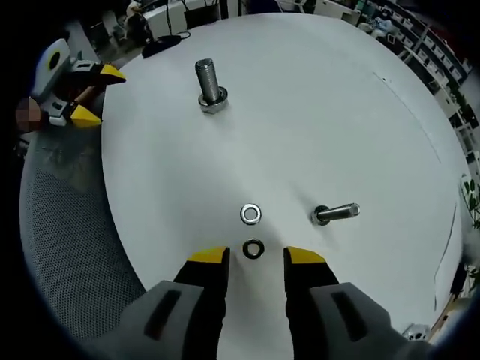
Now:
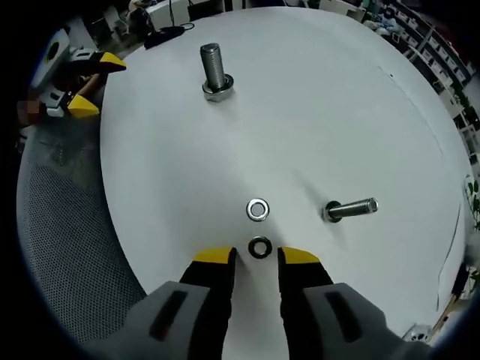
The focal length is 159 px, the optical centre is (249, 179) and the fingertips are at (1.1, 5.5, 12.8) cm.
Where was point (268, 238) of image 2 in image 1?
[261, 240]
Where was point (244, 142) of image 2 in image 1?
[239, 152]
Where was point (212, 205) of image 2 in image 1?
[209, 210]
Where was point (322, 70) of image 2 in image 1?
[314, 77]
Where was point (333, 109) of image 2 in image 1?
[325, 116]
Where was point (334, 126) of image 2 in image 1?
[325, 134]
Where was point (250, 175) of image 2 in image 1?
[244, 182]
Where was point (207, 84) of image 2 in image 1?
[202, 97]
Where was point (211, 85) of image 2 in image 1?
[206, 98]
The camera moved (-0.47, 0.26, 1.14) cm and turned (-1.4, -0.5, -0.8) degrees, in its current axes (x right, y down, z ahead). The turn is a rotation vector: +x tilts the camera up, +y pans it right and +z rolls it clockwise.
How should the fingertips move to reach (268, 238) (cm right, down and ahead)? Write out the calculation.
In image 1: (261, 240)
Lens distortion: small
With the camera's turn undone = (261, 240) rotated by (1.4, 0.5, 0.8) degrees = (261, 236)
Disparity in x = 261 - 268 = -7 px, too small to triangulate
Depth by eye ≈ 12.5 cm
Right of the camera ≈ 1.6 cm
Down from the camera ≈ 5.0 cm
From the fingertips = (right, down, depth) - fingertips = (1.6, 5.0, 12.5) - (1.1, 5.5, 12.8) = (0.5, -0.5, -0.3) cm
If I closed now, would that point be between the fingertips? yes
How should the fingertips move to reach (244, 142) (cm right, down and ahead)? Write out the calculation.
In image 1: (239, 152)
Lens distortion: small
With the camera's turn undone = (239, 152) rotated by (1.4, 0.5, 0.8) degrees = (241, 148)
Disparity in y = 148 - 142 = 6 px, too small to triangulate
Depth by eye ≈ 14.9 cm
Right of the camera = (x - centre x) · depth / focal length = (244 - 249) · 14.9 / 159 = -0.5 cm
Down from the camera = (y - centre y) · depth / focal length = (142 - 179) · 14.9 / 159 = -3.5 cm
From the fingertips = (right, down, depth) - fingertips = (-0.5, -3.5, 14.9) - (1.1, 5.5, 12.8) = (-1.6, -9.0, 2.1) cm
If I closed now, would that point be between the fingertips? no
